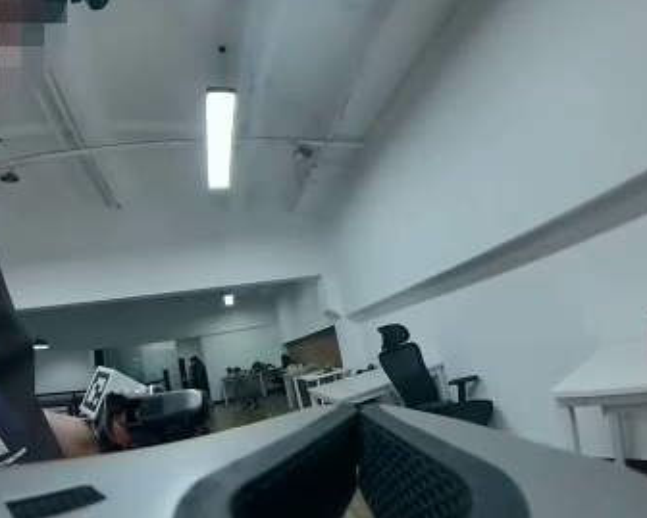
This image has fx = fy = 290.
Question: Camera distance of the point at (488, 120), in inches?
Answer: Somewhere near 63.8 inches.

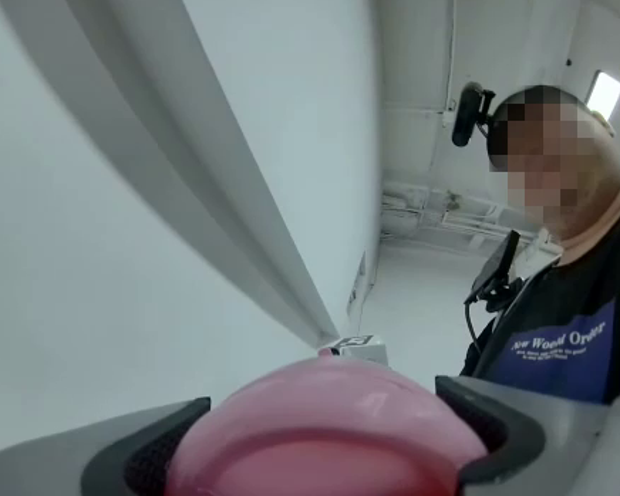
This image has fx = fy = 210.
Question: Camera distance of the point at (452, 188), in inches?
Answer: Somewhere near 85.8 inches.

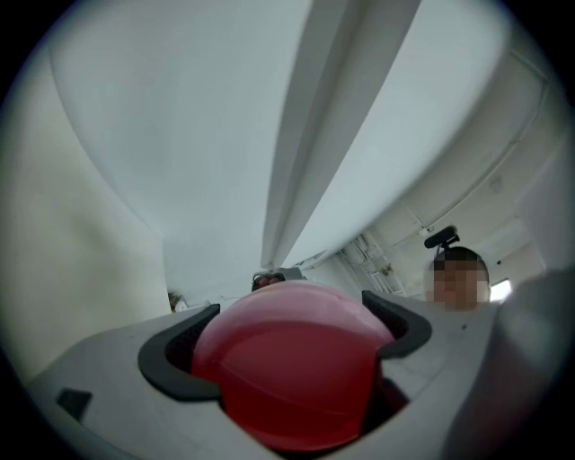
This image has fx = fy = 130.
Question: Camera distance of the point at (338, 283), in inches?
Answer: Somewhere near 110.6 inches.

